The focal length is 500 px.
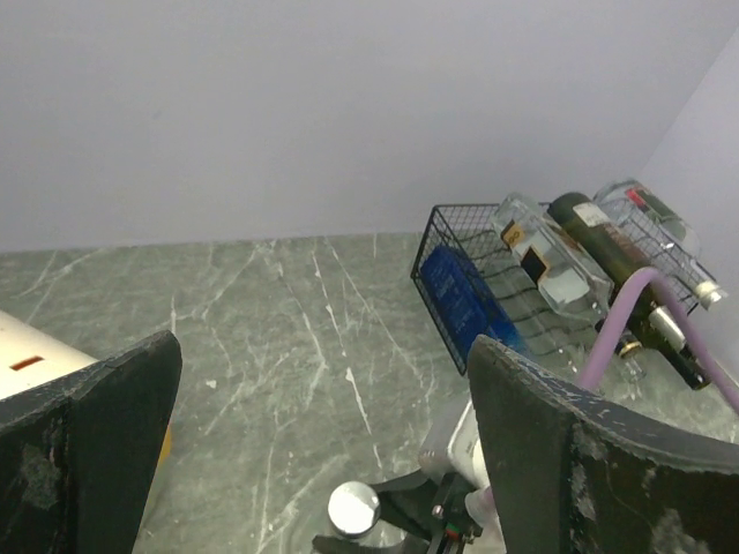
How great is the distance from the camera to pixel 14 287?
657 mm

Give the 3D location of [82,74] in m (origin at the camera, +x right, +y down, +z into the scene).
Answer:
(-0.345, -0.244, 0.579)

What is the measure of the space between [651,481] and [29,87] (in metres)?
0.718

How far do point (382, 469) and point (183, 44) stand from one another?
561mm

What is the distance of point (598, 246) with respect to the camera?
2.317 ft

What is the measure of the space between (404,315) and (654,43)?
57.4 cm

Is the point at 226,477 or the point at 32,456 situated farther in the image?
the point at 226,477

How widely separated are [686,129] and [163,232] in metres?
0.913

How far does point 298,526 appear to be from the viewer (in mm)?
517

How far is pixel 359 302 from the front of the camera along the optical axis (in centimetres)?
76.5

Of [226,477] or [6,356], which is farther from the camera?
[226,477]

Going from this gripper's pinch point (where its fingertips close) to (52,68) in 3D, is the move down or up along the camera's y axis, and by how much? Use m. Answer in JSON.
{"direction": "up", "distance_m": 0.264}

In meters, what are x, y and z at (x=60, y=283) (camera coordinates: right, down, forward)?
(-0.437, 0.009, 0.679)

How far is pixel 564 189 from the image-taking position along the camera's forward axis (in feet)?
3.165

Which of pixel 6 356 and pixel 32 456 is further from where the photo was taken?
pixel 6 356

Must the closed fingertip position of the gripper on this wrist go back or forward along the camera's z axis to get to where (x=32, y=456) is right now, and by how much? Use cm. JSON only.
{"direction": "back", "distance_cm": 7.5}

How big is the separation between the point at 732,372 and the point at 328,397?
0.693 m

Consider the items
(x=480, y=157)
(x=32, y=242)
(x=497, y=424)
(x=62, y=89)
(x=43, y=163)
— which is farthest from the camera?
(x=480, y=157)

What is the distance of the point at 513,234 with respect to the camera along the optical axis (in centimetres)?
71.9

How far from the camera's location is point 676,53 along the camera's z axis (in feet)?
2.686

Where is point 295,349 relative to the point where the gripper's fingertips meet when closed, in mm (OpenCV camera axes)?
(-89, 81, 531)

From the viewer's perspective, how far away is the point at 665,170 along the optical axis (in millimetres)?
945

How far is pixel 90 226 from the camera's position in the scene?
0.719 metres

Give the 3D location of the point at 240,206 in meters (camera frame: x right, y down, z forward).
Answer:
(-0.203, -0.111, 0.775)

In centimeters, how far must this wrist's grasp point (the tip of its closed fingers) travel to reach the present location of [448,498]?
13.1

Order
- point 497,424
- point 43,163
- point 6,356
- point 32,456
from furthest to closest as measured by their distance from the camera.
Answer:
1. point 43,163
2. point 6,356
3. point 497,424
4. point 32,456

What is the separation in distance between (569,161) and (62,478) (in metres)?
0.964
